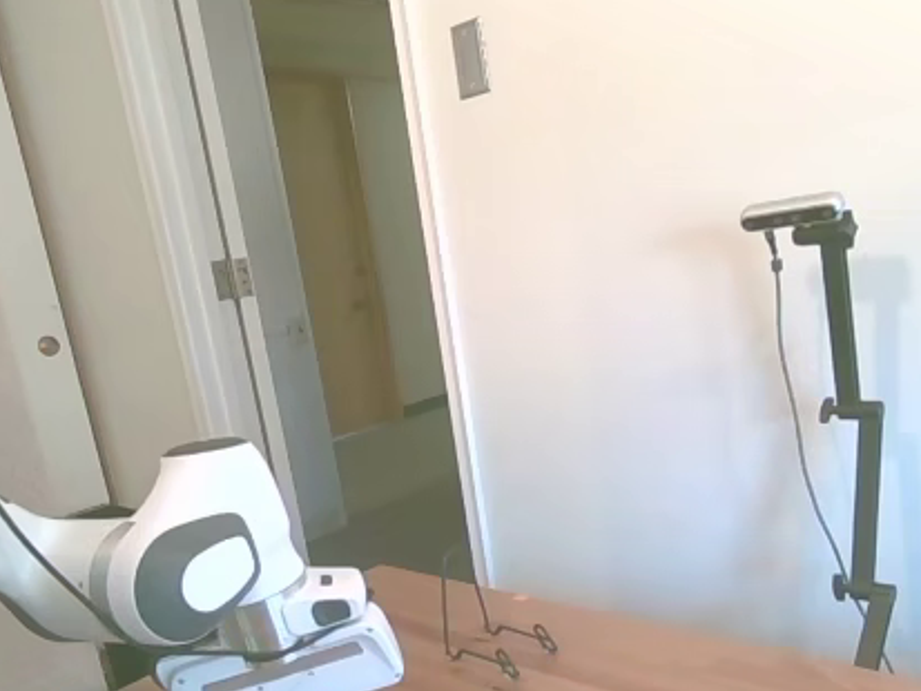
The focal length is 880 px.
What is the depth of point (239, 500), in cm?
69.2
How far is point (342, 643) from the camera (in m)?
0.768
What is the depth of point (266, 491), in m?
0.715
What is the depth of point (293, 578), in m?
0.734
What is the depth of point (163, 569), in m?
0.617
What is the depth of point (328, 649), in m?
0.768
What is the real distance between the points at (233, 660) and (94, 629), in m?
0.134
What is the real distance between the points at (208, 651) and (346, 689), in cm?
12.3
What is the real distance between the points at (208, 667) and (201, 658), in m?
0.010
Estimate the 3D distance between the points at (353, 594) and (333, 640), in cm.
4.8
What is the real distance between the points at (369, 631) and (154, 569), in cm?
20.4
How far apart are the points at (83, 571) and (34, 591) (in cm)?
5.2
